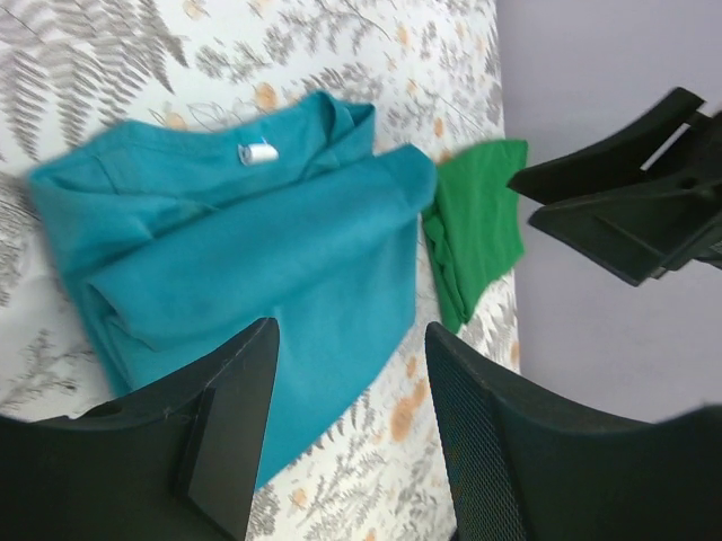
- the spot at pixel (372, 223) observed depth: 28.4 cm.
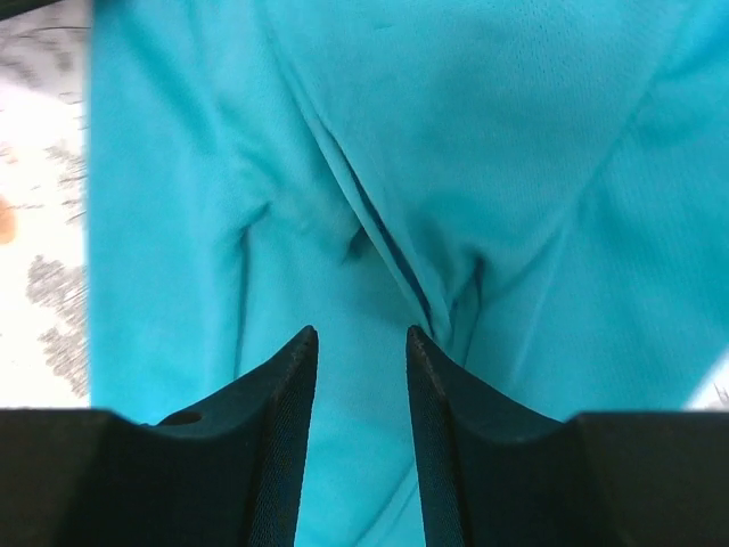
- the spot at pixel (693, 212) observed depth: 12.5 cm.
